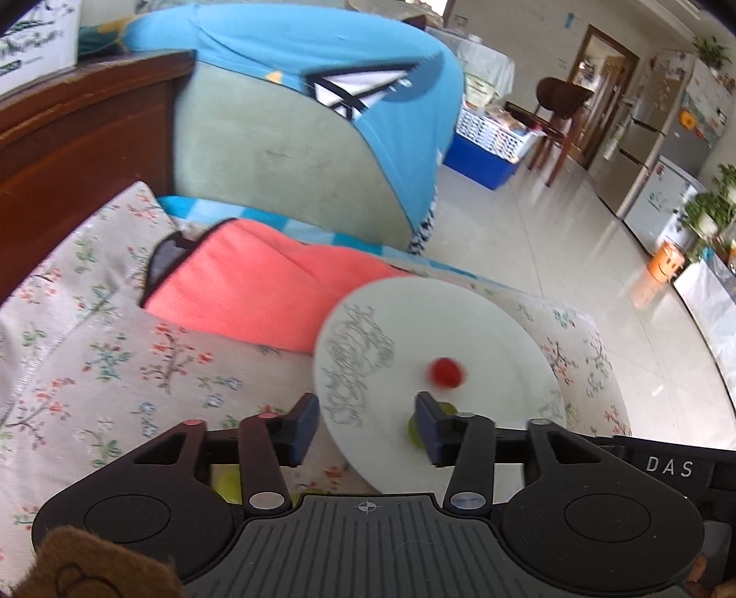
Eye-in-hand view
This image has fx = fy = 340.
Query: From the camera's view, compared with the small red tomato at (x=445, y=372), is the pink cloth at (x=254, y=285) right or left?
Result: Left
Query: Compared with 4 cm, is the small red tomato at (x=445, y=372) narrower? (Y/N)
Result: Y
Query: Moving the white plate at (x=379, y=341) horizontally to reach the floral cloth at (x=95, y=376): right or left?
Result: Left
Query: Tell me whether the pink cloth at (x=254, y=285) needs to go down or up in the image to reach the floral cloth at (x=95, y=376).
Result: Down
